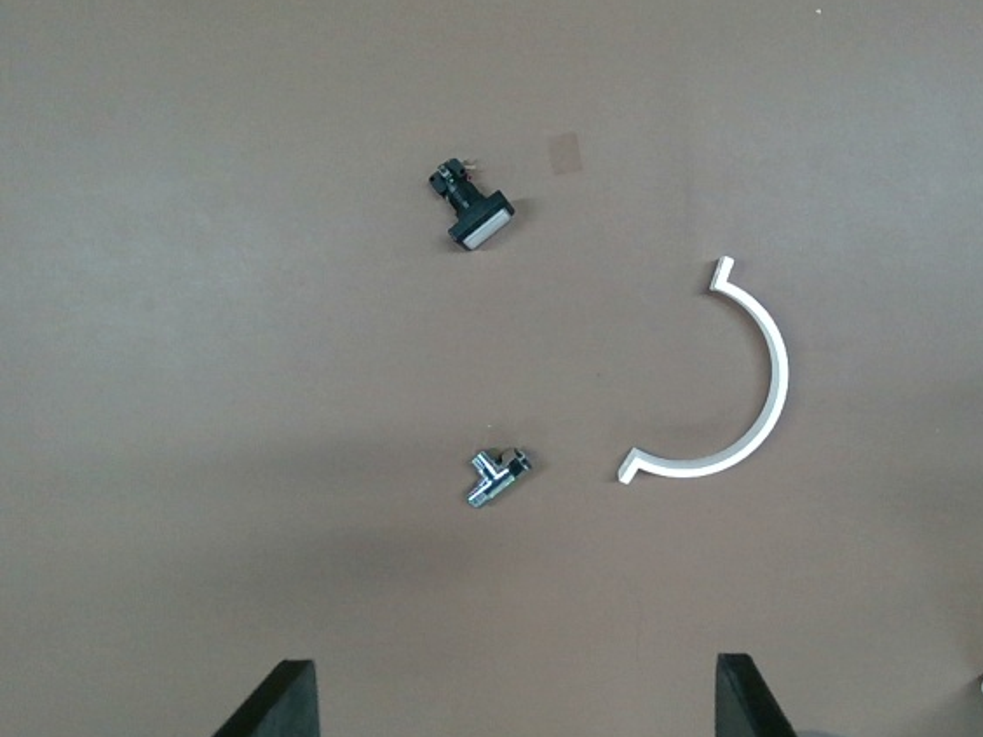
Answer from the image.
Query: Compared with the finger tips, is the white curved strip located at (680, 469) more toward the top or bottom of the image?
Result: top
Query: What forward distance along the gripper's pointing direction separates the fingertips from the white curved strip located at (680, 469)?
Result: 0.382 m
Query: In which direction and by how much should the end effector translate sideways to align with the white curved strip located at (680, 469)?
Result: right: 0.104 m
